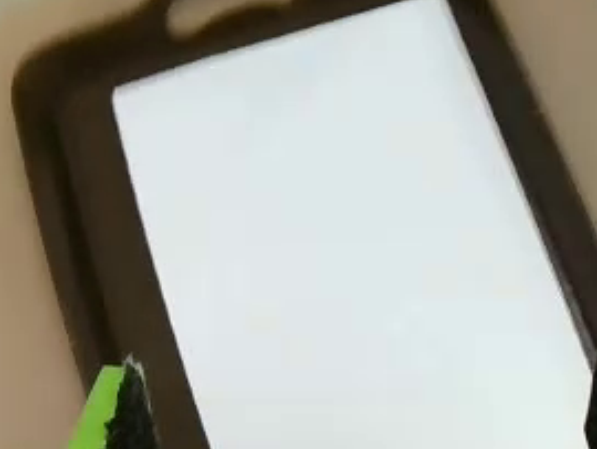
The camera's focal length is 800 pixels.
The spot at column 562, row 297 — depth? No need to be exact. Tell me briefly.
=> The spot at column 562, row 297 appears at a camera distance of 17 in.
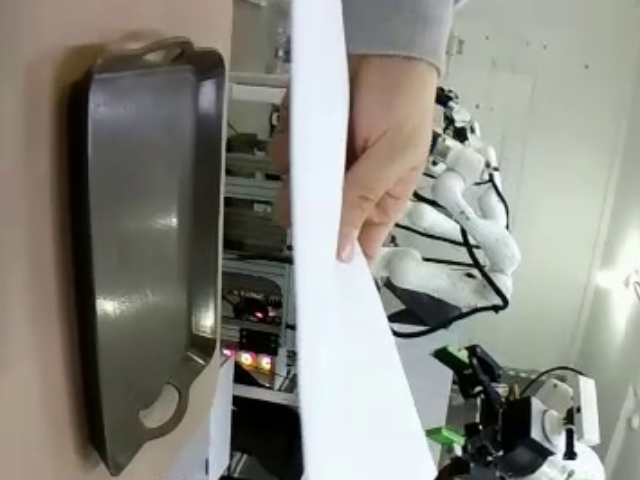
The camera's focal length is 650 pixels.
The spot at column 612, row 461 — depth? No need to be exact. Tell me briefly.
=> The spot at column 612, row 461 appears at a camera distance of 163 in.
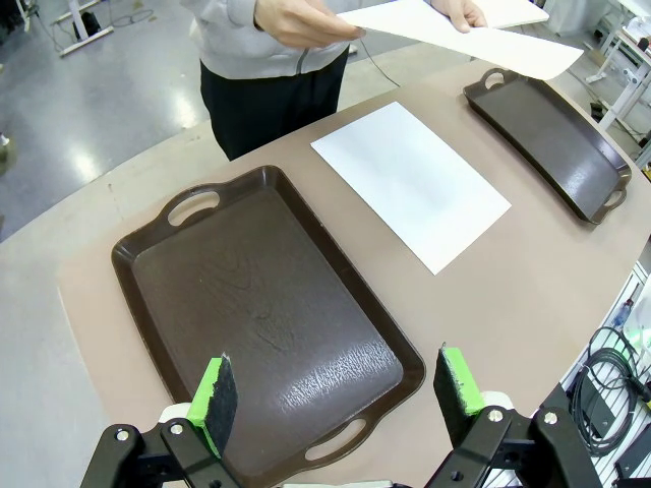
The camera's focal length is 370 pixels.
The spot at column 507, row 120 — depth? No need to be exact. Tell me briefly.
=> The spot at column 507, row 120 appears at a camera distance of 27 in.
